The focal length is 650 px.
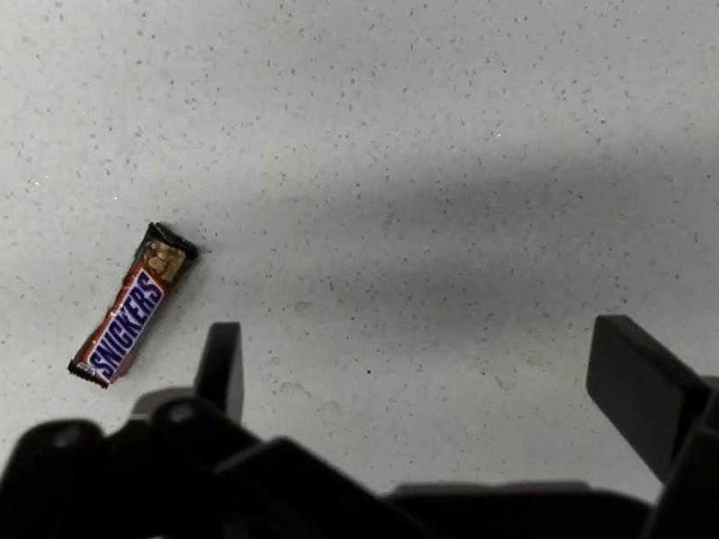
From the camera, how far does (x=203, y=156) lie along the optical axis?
14.89 inches

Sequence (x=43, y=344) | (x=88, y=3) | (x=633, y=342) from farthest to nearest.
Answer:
(x=43, y=344), (x=88, y=3), (x=633, y=342)

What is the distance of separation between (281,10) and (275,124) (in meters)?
0.06

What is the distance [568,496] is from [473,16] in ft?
1.08

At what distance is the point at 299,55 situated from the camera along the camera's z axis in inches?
14.42

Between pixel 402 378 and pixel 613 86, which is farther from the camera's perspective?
pixel 402 378

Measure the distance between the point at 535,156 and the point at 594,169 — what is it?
3.8 centimetres

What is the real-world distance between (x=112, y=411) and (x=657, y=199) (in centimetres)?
38.2

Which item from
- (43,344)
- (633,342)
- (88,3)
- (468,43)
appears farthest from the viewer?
(43,344)

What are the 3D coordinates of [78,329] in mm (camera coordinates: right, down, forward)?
(-183, 39, 406)

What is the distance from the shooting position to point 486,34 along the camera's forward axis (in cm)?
37.7

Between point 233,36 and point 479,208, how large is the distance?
0.590 feet

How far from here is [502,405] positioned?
0.47m

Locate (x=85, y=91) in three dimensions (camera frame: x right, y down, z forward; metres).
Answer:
(-0.157, -0.102, 0.357)

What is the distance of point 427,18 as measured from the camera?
369 millimetres

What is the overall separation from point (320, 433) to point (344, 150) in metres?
0.20

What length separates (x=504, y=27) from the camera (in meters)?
0.38

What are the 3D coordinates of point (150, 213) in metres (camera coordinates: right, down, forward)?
(-0.128, -0.035, 0.386)

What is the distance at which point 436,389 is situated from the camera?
454 millimetres

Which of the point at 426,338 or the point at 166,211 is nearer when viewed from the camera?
the point at 166,211

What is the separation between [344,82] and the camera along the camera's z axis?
375 mm

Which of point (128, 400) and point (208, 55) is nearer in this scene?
point (208, 55)

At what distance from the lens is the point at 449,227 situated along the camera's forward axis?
414 mm
